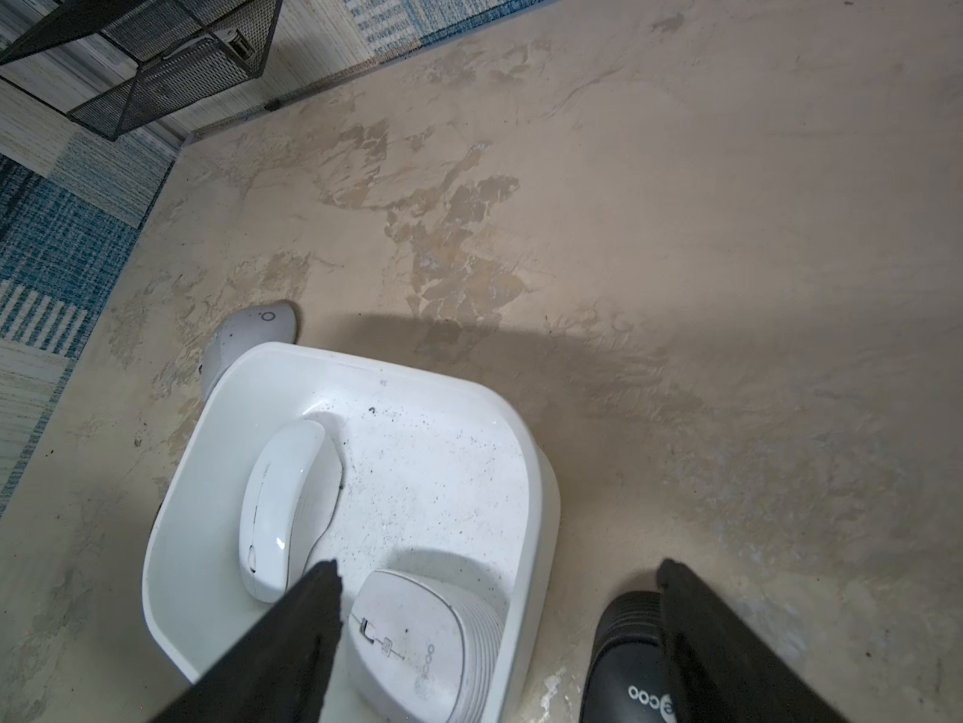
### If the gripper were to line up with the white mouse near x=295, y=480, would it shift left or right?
Should be left.

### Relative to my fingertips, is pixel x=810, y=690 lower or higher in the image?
Pixel x=810, y=690 is lower in the image.

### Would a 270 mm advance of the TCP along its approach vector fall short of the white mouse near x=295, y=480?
No

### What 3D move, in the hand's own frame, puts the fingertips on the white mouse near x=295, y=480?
You'd move 136 mm left, 99 mm down and 142 mm forward.

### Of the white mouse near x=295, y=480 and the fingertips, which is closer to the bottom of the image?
The fingertips are nearer the bottom of the image than the white mouse near x=295, y=480.

